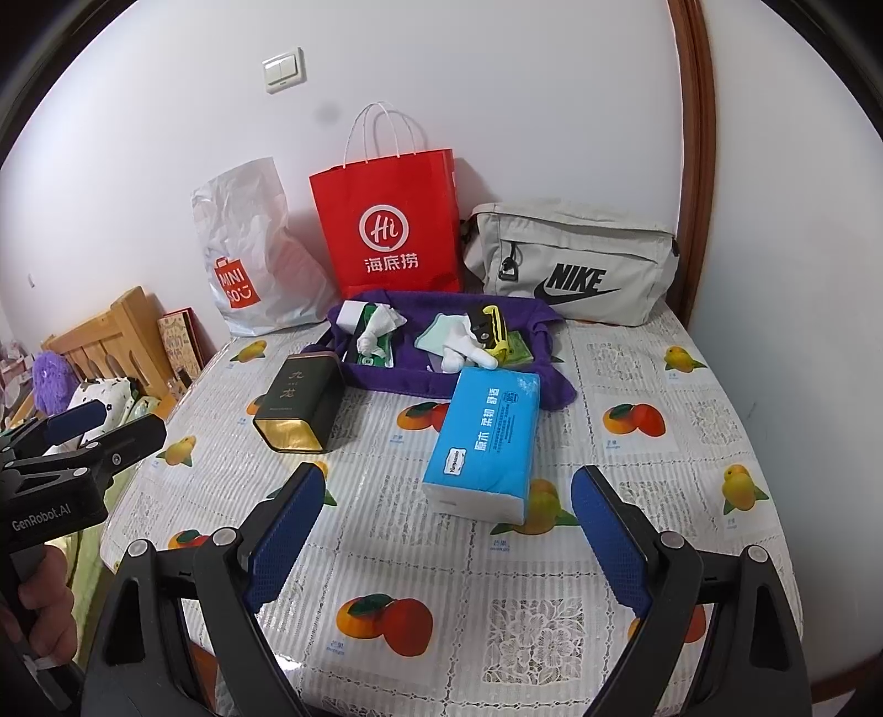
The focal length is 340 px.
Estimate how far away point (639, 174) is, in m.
0.516
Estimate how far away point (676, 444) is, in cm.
32.6
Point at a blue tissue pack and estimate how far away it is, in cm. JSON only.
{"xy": [476, 476], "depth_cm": 27.3}
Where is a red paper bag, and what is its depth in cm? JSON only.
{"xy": [387, 212], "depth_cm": 50.5}
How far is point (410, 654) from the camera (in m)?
0.202
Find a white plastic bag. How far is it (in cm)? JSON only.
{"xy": [268, 284], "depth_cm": 50.9}
